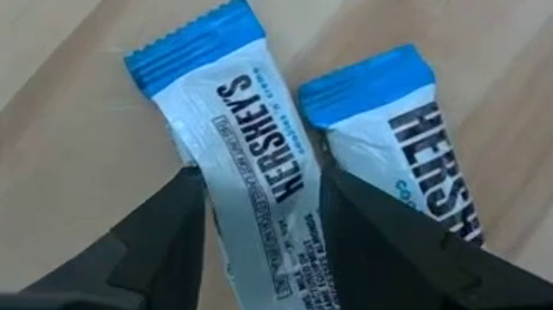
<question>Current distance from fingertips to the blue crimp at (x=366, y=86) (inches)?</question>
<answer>1.4</answer>
